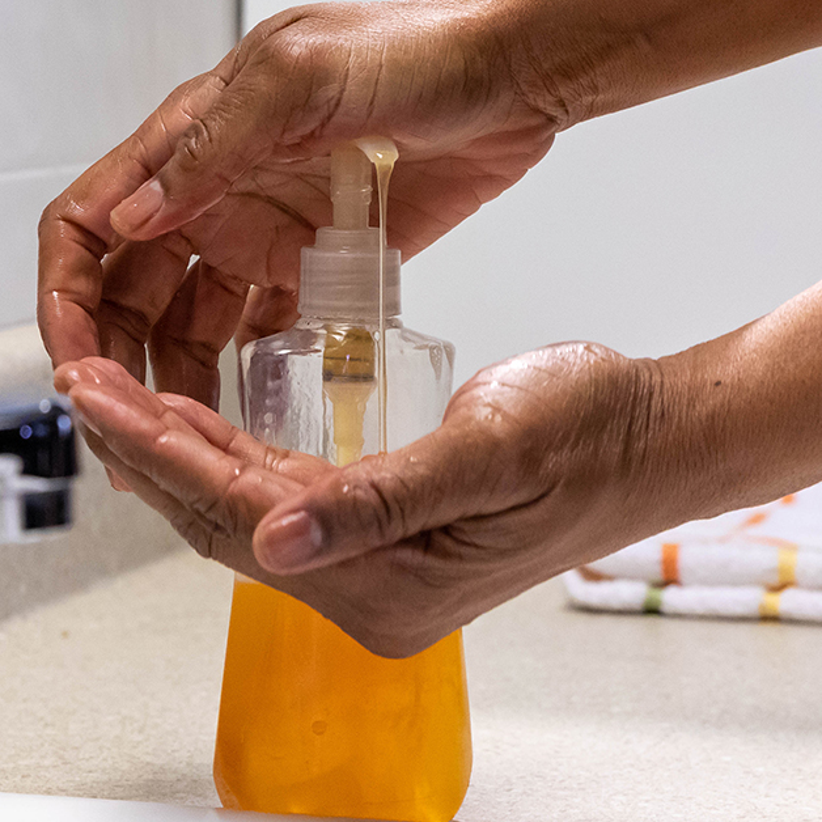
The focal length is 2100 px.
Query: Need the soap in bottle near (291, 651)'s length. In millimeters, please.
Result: ~183 mm
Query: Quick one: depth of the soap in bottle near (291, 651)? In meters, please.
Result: ~0.569 m
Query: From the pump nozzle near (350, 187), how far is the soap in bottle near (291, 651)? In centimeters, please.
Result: ~13.1 cm
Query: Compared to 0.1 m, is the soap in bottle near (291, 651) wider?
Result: Nope
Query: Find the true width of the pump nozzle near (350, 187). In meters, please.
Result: ~0.012 m
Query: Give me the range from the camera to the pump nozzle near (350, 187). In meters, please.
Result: ~0.593 m
